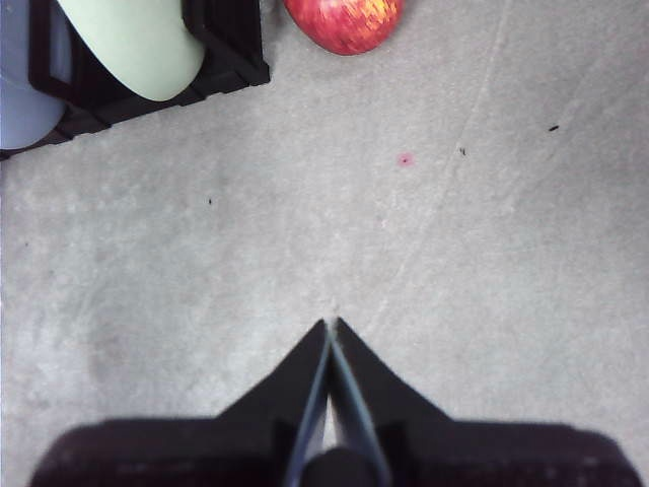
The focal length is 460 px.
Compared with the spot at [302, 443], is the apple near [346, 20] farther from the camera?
Yes
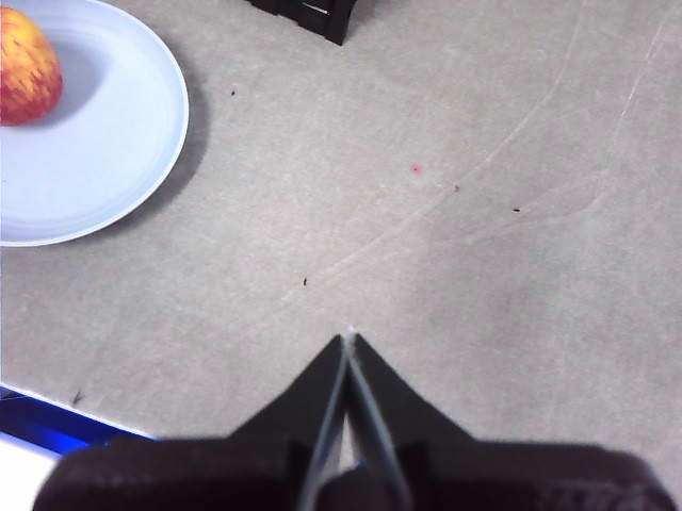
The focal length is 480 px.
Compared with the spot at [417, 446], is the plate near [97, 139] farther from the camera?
Yes
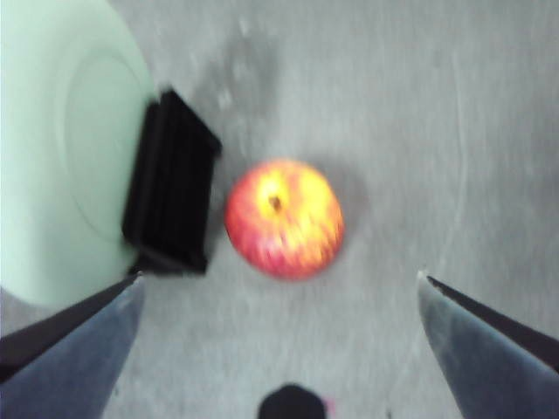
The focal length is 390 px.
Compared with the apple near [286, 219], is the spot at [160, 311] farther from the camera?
Yes
